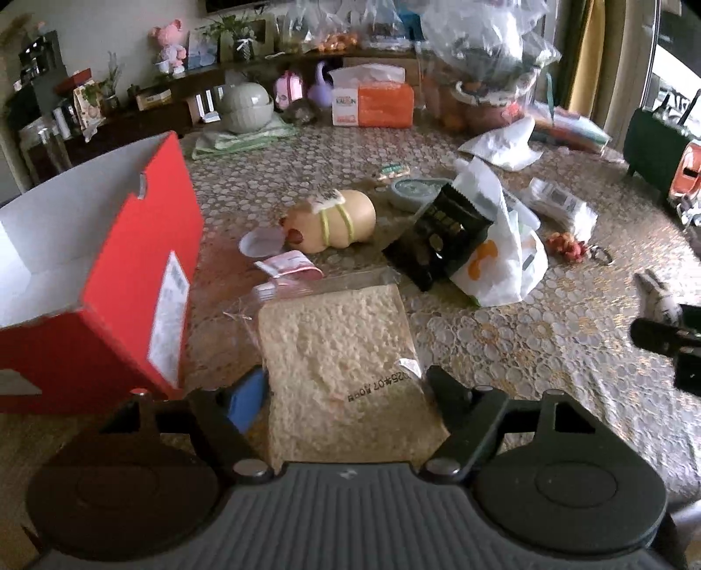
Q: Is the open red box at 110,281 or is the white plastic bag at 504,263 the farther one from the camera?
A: the white plastic bag
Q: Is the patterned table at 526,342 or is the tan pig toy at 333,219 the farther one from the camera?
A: the tan pig toy
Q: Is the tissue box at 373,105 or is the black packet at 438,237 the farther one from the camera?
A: the tissue box
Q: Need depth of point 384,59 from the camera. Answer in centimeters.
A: 127.8 cm
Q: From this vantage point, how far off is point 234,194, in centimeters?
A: 35.5 cm
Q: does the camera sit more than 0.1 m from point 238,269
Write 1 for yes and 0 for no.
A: 1
